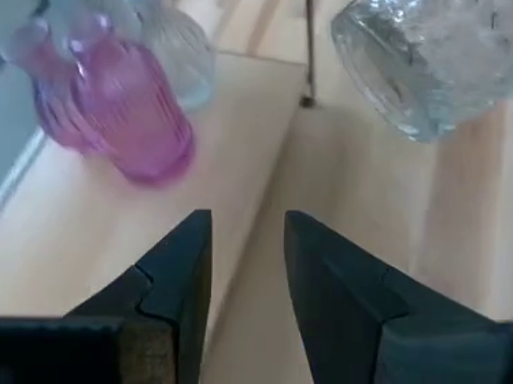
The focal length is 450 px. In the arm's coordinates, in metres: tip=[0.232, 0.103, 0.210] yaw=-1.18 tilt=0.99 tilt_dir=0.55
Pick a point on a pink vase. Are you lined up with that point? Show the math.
Pink vase: at (110, 110)
Going straight down, the gripper lands at: (310, 378)
Error right in the image ≈ -0.097 m
Error up in the image ≈ 0.132 m
Image right, in the arm's axes = (cos(yaw), sin(yaw)) = (cos(-1.18), sin(-1.18)) = (0.381, -0.925)
Image up, in the arm's axes = (-sin(yaw), cos(yaw)) = (0.925, 0.381)
Move = error right × image right + error up × image up = -0.097 × (0.381, -0.925) + 0.132 × (0.925, 0.381) = (0.085, 0.140) m
New position = tip + move = (0.232, 0.103) + (0.085, 0.140) = (0.317, 0.243) m
Length of the move = √(0.085² + 0.140²) = 0.164 m
Lined up (within 0.02 m)? 0.164 ≥ 0.02, so no
